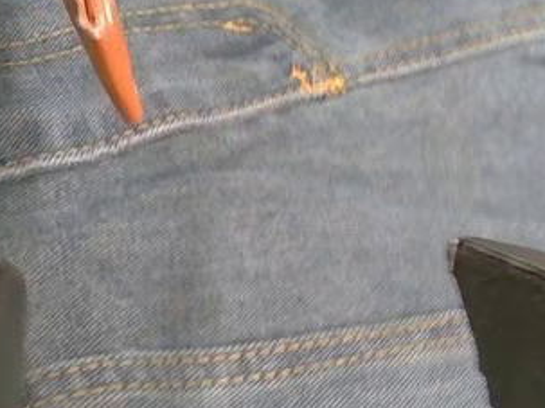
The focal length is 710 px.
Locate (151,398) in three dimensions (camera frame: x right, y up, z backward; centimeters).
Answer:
(-2.9, -4.7, -16.7)

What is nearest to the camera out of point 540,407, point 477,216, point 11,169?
point 540,407

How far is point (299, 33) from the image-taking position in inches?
9.96

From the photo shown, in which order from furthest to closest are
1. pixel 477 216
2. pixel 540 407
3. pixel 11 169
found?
1. pixel 477 216
2. pixel 11 169
3. pixel 540 407

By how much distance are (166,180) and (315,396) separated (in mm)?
72

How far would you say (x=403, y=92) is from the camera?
0.840ft

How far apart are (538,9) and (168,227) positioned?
0.182m

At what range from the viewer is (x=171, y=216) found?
19.5 cm

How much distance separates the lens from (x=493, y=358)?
9.4 centimetres

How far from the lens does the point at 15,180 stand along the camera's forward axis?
0.176m

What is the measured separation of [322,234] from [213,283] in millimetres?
41

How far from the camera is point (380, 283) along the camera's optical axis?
21.4cm

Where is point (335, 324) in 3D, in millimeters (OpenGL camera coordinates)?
(17, -34, -201)

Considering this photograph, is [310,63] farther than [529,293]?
Yes

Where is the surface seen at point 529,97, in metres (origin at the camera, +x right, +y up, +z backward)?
(0.095, 0.039, -0.280)

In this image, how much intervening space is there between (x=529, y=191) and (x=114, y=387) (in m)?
0.164

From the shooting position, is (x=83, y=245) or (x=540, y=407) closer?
(x=540, y=407)

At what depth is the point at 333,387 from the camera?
0.191 metres

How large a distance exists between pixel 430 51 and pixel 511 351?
193 millimetres

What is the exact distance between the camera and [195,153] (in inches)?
8.23

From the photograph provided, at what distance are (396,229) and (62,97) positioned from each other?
10.8cm

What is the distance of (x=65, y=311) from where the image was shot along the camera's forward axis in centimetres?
16.7

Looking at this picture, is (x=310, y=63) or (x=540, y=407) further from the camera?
(x=310, y=63)
